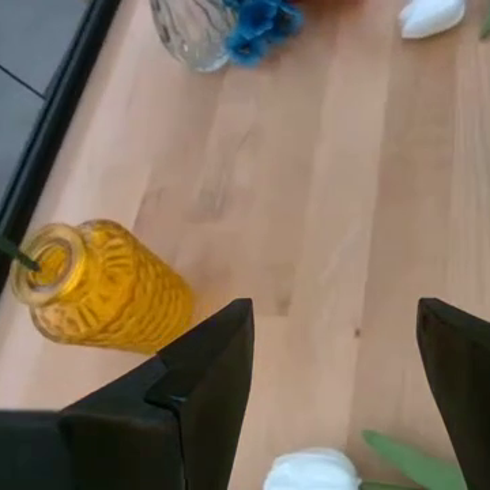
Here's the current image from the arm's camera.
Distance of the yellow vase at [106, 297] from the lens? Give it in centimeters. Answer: Around 23.1 cm.
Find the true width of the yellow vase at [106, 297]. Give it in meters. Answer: Around 0.068 m.
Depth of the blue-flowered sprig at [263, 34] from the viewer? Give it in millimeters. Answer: Around 369 mm.
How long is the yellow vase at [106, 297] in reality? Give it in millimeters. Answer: Around 106 mm.
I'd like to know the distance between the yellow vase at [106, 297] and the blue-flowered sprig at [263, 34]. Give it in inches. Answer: Around 10.1 in.
